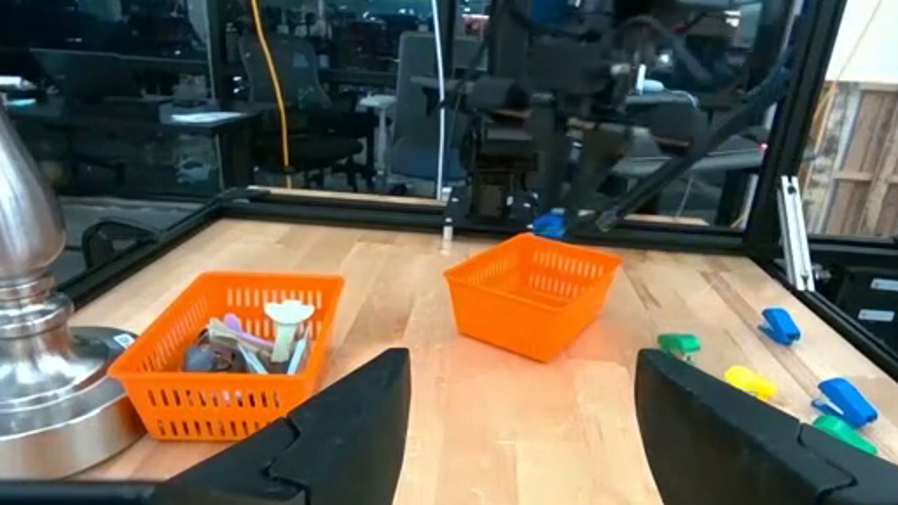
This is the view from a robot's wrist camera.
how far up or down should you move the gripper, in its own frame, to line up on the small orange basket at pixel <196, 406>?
131 mm down.
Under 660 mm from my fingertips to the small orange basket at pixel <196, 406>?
Yes.
